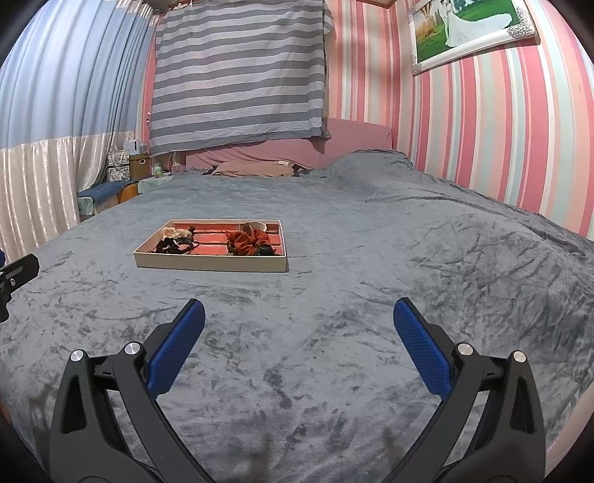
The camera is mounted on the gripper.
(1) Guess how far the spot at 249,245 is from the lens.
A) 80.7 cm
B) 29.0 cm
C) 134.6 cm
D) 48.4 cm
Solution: D
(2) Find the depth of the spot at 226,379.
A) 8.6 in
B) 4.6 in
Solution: A
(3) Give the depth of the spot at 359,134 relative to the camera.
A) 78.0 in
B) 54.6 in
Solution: A
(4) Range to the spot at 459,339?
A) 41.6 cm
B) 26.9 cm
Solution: B
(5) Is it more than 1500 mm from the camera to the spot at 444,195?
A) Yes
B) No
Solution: B
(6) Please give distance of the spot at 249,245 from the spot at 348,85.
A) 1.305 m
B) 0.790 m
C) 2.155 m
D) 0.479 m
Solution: C
